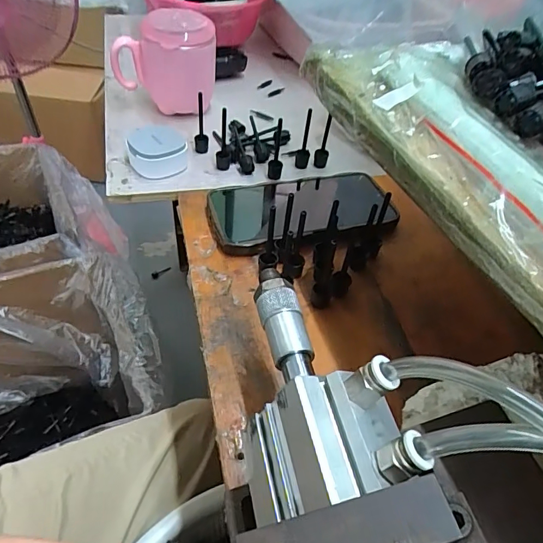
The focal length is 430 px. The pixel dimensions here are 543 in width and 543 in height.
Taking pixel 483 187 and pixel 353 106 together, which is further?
pixel 353 106

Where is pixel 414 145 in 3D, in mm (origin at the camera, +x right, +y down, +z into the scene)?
(74, -66, 226)

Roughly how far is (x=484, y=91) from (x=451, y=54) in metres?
0.061

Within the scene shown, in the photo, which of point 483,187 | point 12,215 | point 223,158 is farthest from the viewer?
point 12,215

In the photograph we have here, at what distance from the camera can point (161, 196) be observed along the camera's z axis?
41.7cm

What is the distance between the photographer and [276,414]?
19.1cm

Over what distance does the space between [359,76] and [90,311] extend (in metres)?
0.614

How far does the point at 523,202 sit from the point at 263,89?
47.0 centimetres

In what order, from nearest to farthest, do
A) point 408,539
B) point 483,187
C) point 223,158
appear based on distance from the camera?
point 408,539, point 483,187, point 223,158

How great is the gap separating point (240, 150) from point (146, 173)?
0.326ft

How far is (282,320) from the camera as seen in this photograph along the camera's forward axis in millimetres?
232

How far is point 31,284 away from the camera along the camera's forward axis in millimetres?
681

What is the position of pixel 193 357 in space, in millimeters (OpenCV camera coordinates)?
(-204, 225, 1129)

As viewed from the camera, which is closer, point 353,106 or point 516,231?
point 516,231

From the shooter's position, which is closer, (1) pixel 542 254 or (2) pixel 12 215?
(1) pixel 542 254

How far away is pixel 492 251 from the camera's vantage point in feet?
0.578

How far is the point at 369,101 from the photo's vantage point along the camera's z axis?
0.253 m

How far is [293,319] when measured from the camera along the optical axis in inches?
9.22

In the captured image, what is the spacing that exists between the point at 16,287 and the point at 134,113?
1.172 ft

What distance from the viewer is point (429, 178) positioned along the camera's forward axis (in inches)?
8.14

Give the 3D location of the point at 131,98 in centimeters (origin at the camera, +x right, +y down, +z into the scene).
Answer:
(-16.8, -20.7, 51.9)

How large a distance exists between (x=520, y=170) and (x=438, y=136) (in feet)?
0.161

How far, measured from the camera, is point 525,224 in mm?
175
